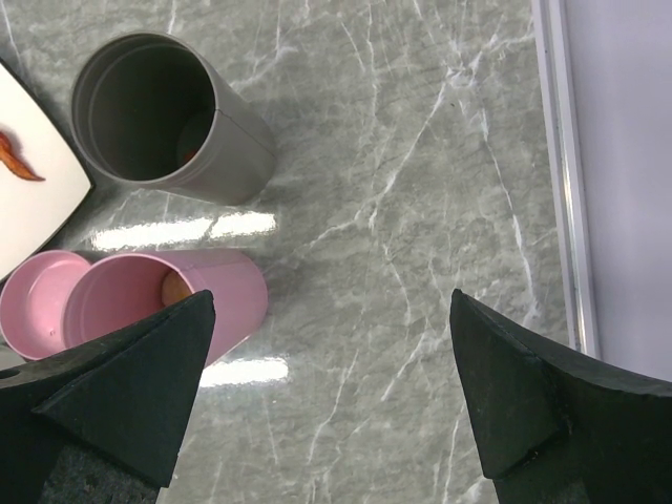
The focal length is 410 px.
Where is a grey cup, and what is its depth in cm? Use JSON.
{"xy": [160, 123], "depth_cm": 37.6}
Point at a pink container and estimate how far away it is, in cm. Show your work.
Location: (38, 288)
Edge pixels: (24, 356), (53, 251)
Size in the image = √((53 − 24)² + (356 − 251)²) = 109 px
Actual size ≈ 10.9 cm
Depth = focal length × actual size / size in the image = 410 × 10.9 / 109 = 41.0 cm
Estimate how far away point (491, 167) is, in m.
0.408
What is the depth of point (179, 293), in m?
0.408
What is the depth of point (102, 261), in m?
0.280
